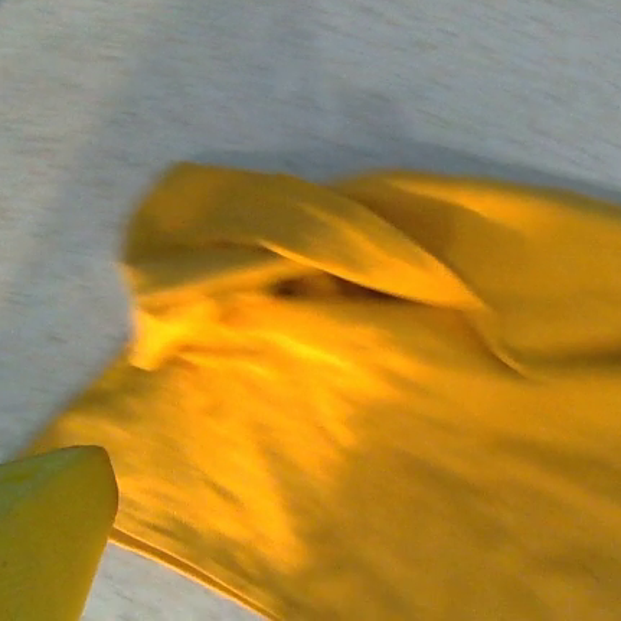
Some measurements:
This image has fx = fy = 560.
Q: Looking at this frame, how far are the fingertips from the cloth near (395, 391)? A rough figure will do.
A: 16 cm.
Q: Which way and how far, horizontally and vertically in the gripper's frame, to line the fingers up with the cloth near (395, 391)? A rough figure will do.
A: 1 cm to the right, then 9 cm down.
